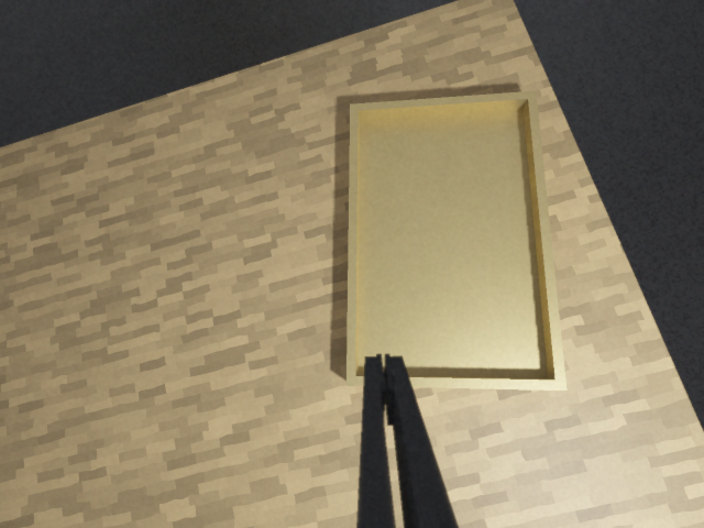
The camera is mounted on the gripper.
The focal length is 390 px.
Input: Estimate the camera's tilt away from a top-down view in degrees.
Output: 15
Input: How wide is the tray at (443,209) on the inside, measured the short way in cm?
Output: 18.0
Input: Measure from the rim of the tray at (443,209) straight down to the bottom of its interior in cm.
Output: 1.9
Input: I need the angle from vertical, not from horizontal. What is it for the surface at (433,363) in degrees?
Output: 90
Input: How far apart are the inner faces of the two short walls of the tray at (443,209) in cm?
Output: 28.3
